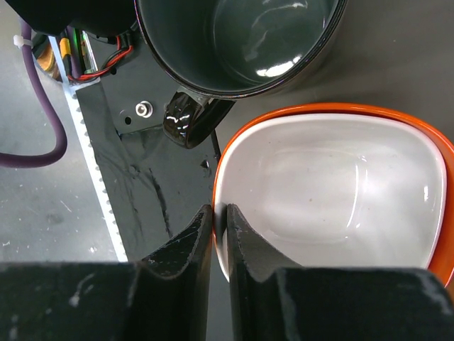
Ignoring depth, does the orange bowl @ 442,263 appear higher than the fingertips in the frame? no
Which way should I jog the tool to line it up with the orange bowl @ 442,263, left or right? right
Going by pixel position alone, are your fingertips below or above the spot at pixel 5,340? above
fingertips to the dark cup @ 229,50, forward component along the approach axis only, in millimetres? 107 millimeters
